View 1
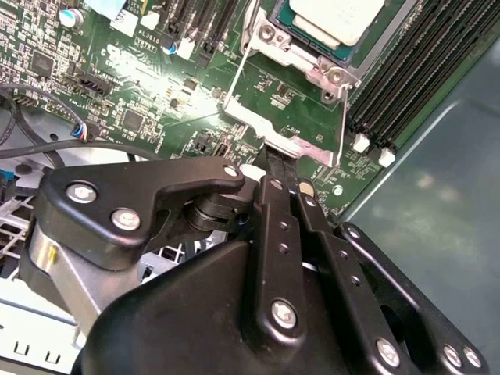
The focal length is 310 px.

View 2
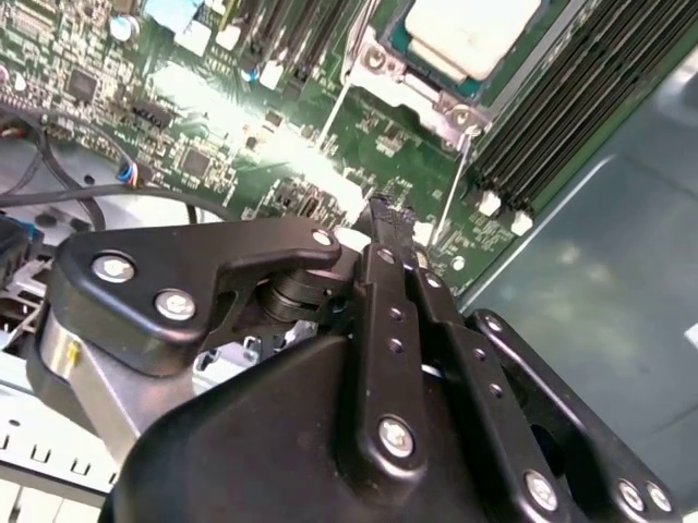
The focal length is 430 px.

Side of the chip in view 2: left.
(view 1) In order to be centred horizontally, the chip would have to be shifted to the right.
